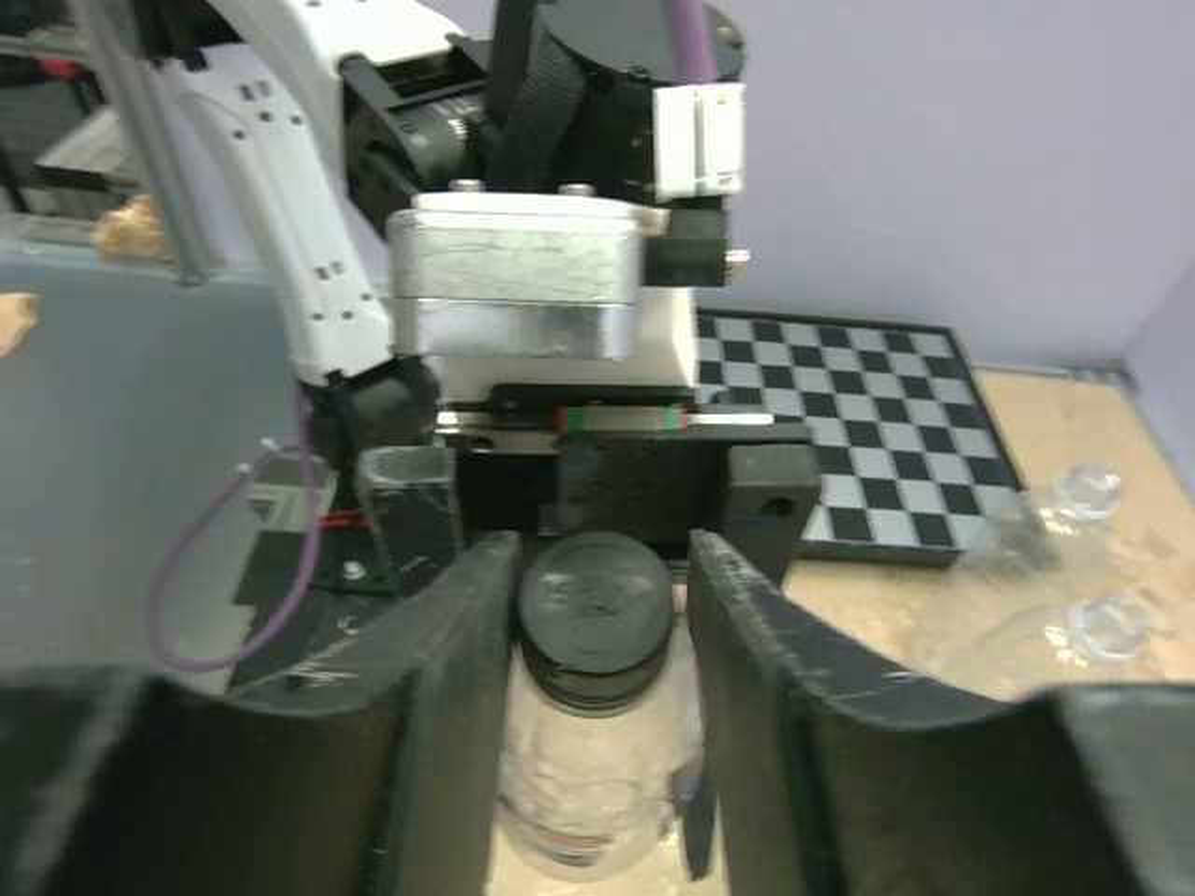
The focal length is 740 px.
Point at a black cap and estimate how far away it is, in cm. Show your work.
Pixel: (594, 602)
Edges: (596, 532), (596, 710)
Apparent size = 710 - 532 = 178 px
Real size ≈ 3.4 cm
Distance from the camera = focal length * real size / apparent size = 740 * 3.4 / 178 = 14.1 cm
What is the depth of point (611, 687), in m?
0.135
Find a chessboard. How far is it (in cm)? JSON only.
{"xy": [915, 458], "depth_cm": 66.7}
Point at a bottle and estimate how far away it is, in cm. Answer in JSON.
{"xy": [600, 773], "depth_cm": 16.2}
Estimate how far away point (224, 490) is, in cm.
58.8
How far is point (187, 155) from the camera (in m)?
0.681
